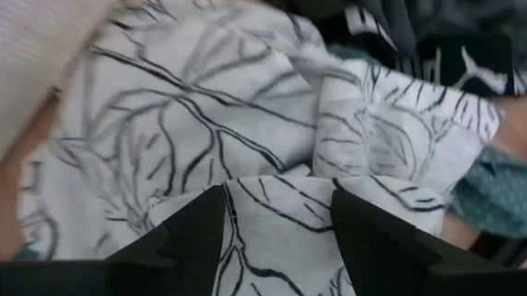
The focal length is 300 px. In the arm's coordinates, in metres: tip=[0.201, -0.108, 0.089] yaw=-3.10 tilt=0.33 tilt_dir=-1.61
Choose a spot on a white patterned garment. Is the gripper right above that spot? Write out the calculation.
White patterned garment: at (196, 120)
Spot straight below the gripper: (281, 199)
Gap right in the picture ≈ -0.034 m
Gap up in the picture ≈ 0.030 m
Picture right, in the arm's axes = (cos(yaw), sin(yaw)) = (cos(-3.10), sin(-3.10)) = (-0.999, -0.042)
Picture up, in the arm's axes = (-sin(yaw), cos(yaw)) = (0.042, -0.999)
Move = gap right × picture right + gap up × picture up = -0.034 × (-0.999, -0.042) + 0.030 × (0.042, -0.999) = (0.035, -0.029) m
Goal = tip + move = (0.201, -0.108) + (0.035, -0.029) = (0.236, -0.137) m
Distance to move = √(0.035² + (-0.029)²) = 0.045 m
Lined up (within 0.02 m)? 0.045 ≥ 0.02, so no
